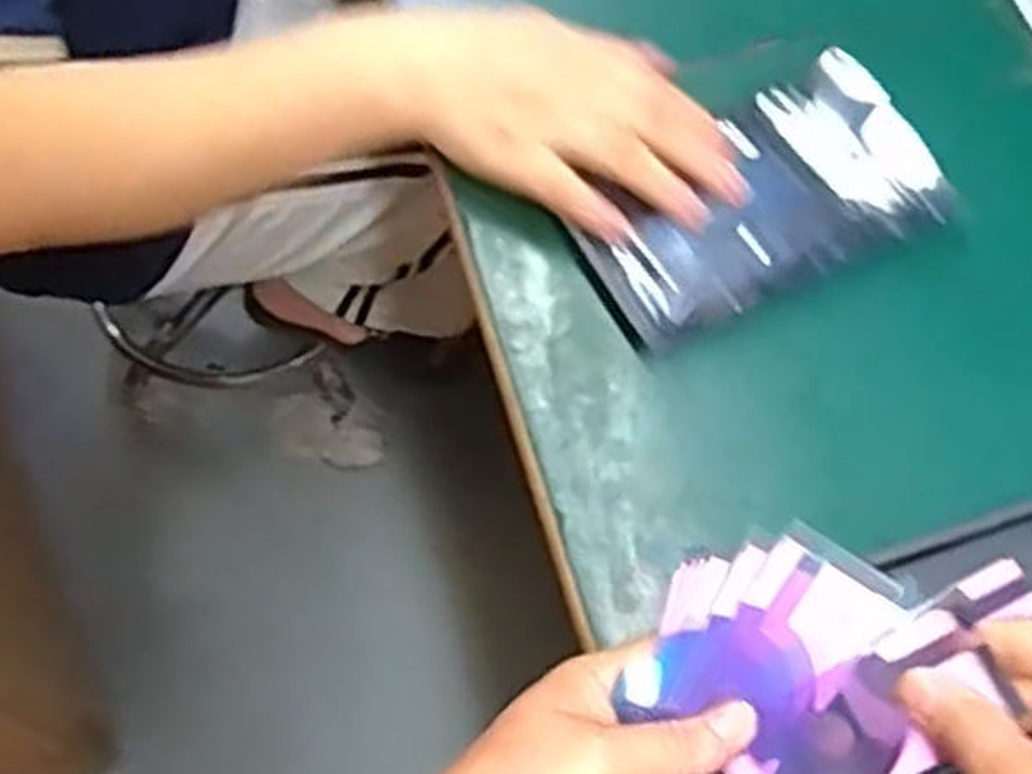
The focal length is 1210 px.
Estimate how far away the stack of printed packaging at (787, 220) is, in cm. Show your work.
Edge pixels: (608, 309), (910, 122)
Physical span ≈ 16.2 cm
Span in pixels = √((910 − 608)² + (309 − 122)²) = 355 px
Distance from the camera = focal length × physical span / span in pixels = 1210 × 16.2 / 355 = 55.2 cm
